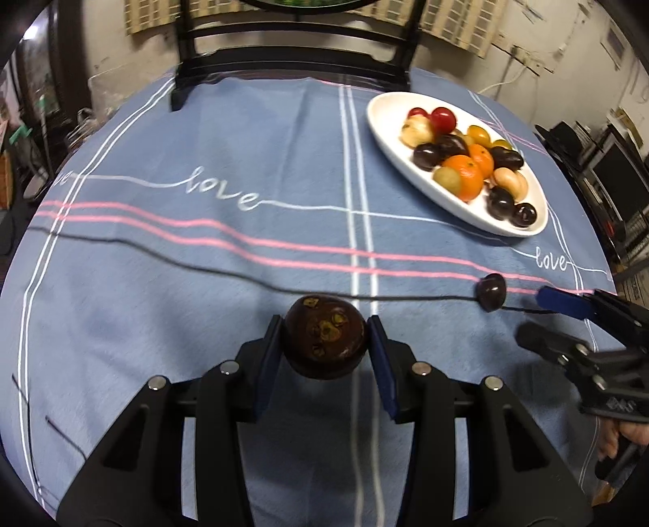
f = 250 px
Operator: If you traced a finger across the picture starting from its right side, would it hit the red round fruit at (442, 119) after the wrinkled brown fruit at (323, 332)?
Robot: no
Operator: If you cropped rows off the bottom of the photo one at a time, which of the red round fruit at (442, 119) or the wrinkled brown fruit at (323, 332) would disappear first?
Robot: the wrinkled brown fruit
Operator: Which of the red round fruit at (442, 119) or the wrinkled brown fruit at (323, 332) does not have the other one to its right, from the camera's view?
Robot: the red round fruit
